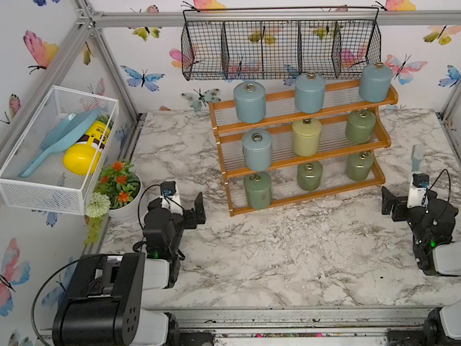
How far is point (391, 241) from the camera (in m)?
0.924
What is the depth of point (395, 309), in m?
0.829
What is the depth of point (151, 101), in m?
1.211
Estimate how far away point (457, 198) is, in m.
1.012
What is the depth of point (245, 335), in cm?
78.4
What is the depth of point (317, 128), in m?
0.876
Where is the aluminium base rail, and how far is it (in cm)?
(243, 338), 78.1 cm
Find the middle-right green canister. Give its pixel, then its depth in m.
(359, 125), 0.910 m
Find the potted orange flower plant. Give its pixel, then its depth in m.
(118, 196), 0.864 m
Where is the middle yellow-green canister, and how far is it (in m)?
(306, 132), 0.867 m
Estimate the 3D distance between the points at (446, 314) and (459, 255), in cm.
13.3
